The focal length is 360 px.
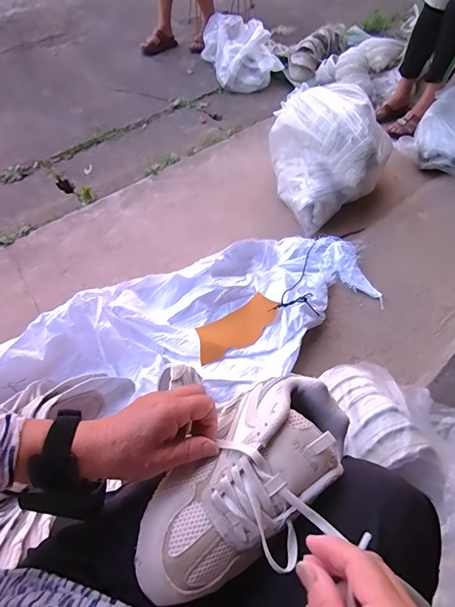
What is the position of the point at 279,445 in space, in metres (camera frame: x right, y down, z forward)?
(0.046, 0.128, 0.322)

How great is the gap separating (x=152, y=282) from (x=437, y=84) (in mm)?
1404

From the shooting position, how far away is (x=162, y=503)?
12.75 inches

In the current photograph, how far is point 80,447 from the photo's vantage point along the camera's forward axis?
0.989 feet

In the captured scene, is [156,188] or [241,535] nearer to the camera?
[241,535]

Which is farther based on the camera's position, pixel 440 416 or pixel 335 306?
pixel 335 306

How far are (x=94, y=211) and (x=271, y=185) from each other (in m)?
0.661

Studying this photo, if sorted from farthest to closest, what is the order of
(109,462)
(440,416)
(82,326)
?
(82,326)
(440,416)
(109,462)

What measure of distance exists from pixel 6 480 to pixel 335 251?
0.954m

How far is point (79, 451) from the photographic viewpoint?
29.9 centimetres

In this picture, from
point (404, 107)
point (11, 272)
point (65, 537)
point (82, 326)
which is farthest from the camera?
point (404, 107)

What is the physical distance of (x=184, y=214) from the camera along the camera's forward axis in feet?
4.141

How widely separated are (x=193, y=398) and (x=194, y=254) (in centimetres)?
86.8

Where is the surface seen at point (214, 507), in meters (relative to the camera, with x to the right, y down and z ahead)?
(-0.011, 0.179, 0.314)

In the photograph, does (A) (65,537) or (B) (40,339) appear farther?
(B) (40,339)

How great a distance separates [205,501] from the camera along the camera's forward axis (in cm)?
31.6

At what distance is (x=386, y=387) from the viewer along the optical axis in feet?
2.154

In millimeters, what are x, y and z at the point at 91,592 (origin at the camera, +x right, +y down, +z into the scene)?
(-111, 237, 294)

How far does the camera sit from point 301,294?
92.2 cm

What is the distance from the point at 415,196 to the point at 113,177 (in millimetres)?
1182

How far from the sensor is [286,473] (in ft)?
1.026

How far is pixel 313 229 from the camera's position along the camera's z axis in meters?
1.180

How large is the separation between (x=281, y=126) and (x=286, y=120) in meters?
0.024
